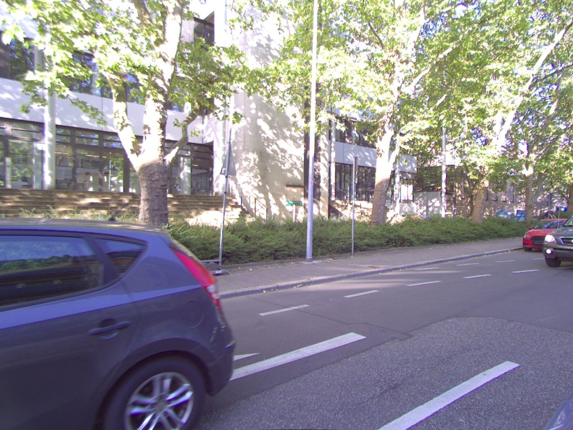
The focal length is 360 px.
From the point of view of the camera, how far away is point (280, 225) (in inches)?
467

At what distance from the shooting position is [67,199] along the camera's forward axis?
1404 centimetres

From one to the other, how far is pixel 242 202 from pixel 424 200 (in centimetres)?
3360

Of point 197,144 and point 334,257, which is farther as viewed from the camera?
point 197,144

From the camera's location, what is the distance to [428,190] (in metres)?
45.4

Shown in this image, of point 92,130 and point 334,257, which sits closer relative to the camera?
point 334,257

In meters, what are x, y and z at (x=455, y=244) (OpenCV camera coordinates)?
(7.68, 1.29, 15.85)

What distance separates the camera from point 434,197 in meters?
44.7

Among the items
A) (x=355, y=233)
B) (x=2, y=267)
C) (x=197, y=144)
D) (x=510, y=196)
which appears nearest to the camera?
(x=2, y=267)

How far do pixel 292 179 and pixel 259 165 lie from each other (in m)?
2.31

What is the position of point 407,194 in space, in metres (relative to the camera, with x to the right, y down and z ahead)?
(12.63, -2.07, 36.55)

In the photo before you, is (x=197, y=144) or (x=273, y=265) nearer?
(x=273, y=265)

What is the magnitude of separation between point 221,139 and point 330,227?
360 inches

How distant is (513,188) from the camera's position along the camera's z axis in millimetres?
59301

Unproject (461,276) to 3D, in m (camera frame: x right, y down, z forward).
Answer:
(4.31, 1.44, 8.58)

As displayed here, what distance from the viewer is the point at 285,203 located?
798 inches

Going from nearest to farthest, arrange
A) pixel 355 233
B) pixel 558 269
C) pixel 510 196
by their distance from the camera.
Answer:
pixel 558 269
pixel 355 233
pixel 510 196

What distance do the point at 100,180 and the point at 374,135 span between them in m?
14.4

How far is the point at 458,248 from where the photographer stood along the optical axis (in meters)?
14.4

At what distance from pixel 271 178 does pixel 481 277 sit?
511 inches

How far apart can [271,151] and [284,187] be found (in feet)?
6.74

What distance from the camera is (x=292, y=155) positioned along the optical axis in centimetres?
2051

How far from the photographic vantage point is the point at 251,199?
62.9ft
